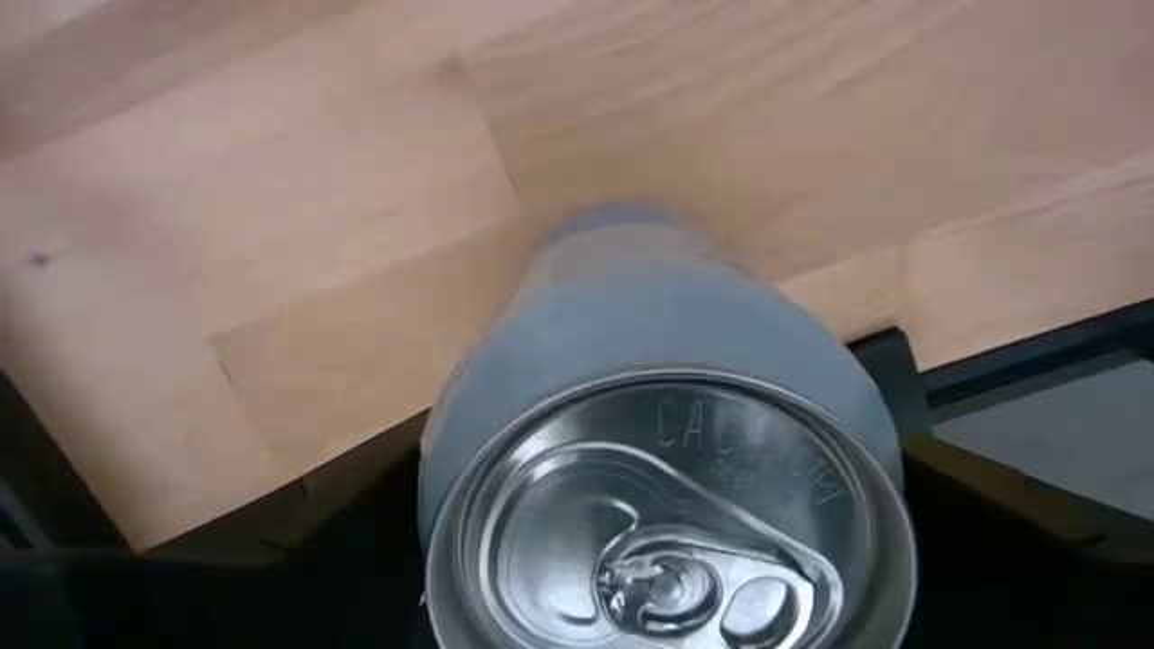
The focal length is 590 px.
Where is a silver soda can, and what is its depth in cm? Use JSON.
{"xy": [646, 375], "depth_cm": 6.4}
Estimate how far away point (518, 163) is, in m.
0.17
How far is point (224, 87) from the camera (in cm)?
16.5
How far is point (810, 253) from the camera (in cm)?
17.4
